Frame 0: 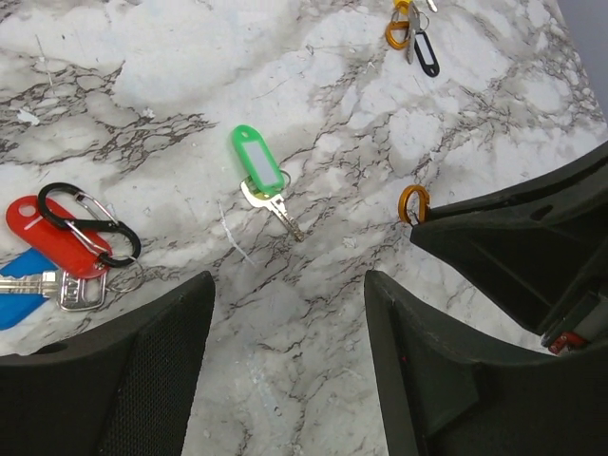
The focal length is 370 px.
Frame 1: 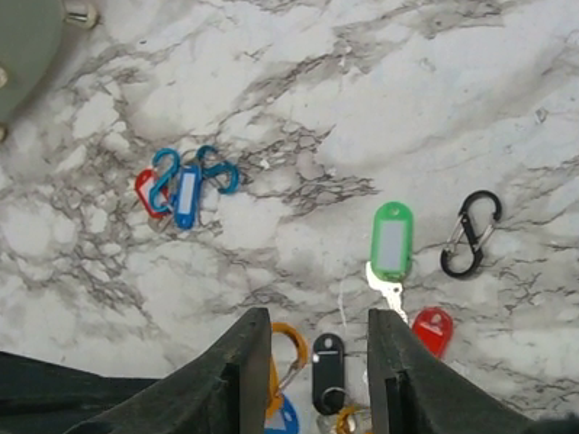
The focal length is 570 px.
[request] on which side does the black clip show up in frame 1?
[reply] Right
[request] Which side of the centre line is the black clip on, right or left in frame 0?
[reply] Left
